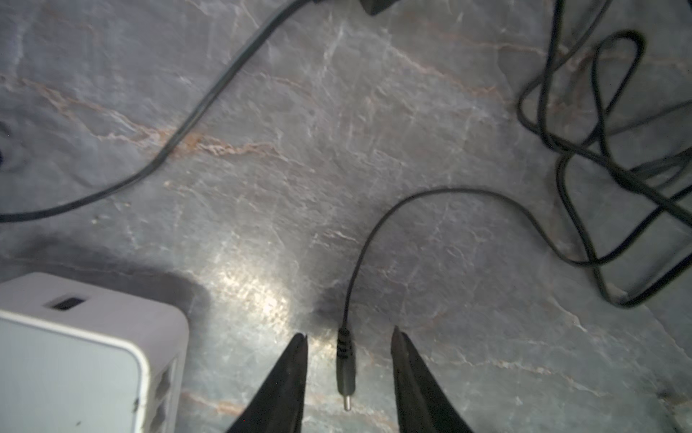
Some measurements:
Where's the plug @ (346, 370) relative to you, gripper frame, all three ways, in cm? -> Left: 0.1 cm, down: 1.9 cm, forward: 0.3 cm
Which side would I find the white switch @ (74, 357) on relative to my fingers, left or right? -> Left
